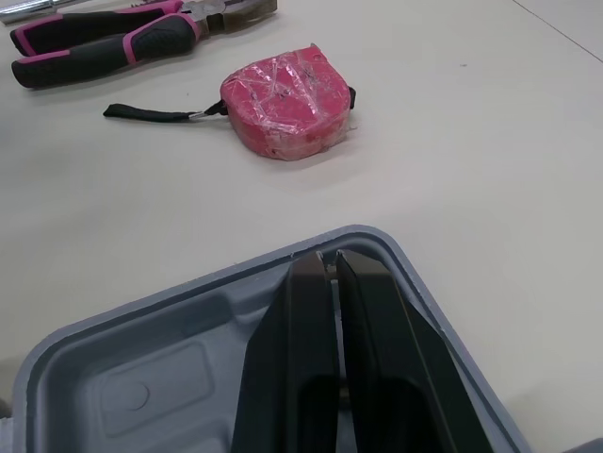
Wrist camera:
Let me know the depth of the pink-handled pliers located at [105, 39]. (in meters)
Approx. 0.224 meters

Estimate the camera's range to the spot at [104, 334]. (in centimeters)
Approx. 11.2 centimeters

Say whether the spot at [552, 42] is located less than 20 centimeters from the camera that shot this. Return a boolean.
False

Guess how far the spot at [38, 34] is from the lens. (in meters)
Approx. 0.214 meters

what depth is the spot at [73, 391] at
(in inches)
Approx. 4.4 inches

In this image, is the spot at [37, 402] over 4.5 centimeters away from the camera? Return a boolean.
True

